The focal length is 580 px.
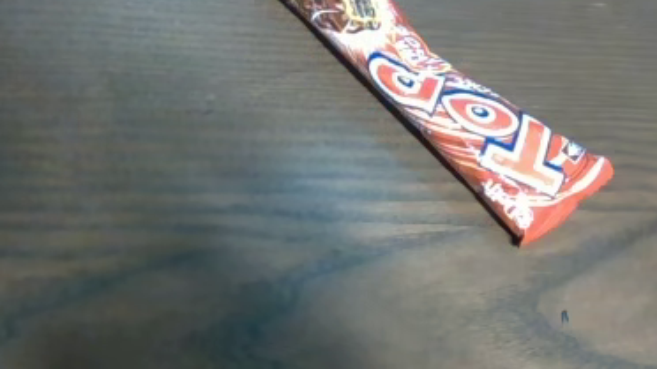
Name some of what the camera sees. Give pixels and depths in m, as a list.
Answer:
- red candy bar (440, 112): 0.234 m

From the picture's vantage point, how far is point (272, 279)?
8.12 inches

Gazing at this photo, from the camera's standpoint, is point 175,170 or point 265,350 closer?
point 265,350

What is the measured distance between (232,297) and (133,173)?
59 millimetres

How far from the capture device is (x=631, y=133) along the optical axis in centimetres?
27.4

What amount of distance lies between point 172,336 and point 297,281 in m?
0.046

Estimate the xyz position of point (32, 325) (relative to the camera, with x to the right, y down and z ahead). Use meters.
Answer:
(-0.093, 0.045, 0.185)

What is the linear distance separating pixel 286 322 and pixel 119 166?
0.274 ft

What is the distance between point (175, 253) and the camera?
20.4 centimetres

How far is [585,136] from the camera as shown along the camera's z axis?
26.7 cm

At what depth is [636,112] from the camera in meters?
0.282

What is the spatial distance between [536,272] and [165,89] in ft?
0.546

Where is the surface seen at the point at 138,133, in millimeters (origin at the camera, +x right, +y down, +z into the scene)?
(-71, -19, 222)

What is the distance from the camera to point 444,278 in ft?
0.720

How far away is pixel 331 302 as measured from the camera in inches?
8.13

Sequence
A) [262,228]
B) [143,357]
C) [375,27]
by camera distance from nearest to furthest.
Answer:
[143,357] < [262,228] < [375,27]

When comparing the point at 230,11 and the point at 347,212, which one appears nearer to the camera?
the point at 347,212

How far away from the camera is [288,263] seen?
0.210 metres
